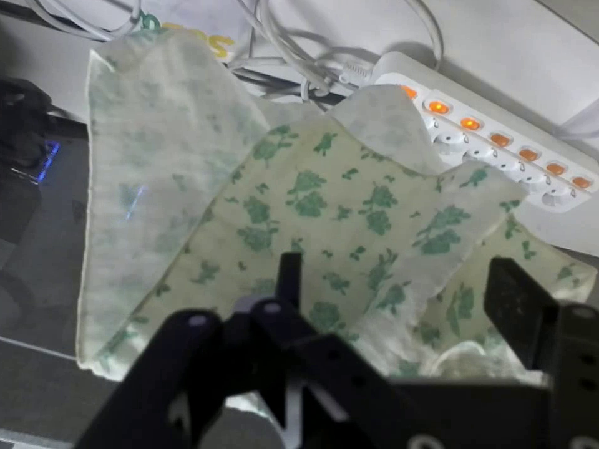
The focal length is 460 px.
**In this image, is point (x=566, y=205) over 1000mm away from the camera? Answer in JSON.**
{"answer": false}

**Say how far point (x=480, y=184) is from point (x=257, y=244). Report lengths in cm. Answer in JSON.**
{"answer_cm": 9.2}

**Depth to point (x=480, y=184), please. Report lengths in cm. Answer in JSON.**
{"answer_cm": 17.8}

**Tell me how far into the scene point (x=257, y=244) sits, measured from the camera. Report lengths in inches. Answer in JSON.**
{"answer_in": 7.2}

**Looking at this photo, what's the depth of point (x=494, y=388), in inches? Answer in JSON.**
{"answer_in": 3.7}

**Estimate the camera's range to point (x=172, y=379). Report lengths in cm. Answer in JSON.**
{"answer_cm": 9.3}

